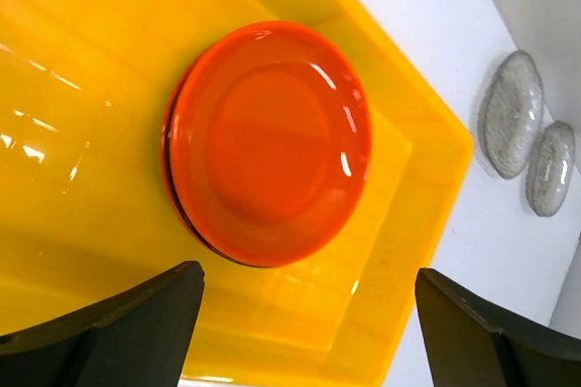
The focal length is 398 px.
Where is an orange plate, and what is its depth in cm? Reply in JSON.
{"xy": [268, 139], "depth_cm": 25.9}
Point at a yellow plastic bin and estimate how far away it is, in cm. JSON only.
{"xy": [405, 185], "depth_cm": 38.5}
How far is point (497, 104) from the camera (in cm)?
48.6
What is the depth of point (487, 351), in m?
0.08
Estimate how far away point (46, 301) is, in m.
0.21
